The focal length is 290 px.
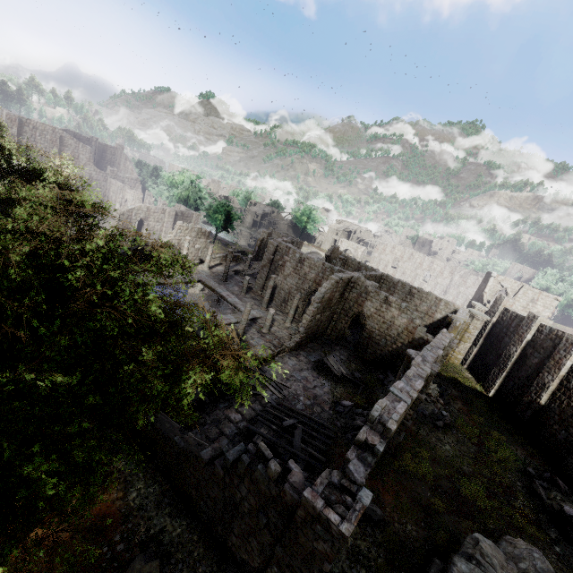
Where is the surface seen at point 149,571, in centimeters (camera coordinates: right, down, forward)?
(-429, 890, 895)

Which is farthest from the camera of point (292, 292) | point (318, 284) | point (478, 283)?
point (478, 283)

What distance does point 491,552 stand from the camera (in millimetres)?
10875

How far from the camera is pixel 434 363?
591 inches

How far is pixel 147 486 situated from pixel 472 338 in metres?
32.2

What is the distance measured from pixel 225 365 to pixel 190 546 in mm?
9232

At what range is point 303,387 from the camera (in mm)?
20469

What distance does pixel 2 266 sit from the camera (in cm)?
580

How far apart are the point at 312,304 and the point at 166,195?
4879 centimetres

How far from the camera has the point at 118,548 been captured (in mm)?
9703

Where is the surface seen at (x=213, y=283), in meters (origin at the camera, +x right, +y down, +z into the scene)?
(-8.13, -0.35, 31.94)

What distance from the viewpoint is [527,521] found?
14.8 m

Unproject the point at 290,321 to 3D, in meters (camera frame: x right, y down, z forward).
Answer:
(0.40, 3.55, 28.73)

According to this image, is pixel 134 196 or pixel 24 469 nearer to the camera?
pixel 24 469

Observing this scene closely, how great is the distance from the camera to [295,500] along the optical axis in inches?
310

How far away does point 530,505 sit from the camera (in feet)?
52.0

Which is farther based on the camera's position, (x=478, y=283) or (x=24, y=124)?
(x=478, y=283)

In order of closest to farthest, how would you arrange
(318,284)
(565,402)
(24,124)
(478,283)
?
(565,402) → (318,284) → (24,124) → (478,283)

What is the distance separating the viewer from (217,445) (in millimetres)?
11227

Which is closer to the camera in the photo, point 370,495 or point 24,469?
point 24,469

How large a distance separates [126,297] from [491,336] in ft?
112

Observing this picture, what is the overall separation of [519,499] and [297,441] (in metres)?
13.1

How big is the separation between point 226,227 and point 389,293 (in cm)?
3509
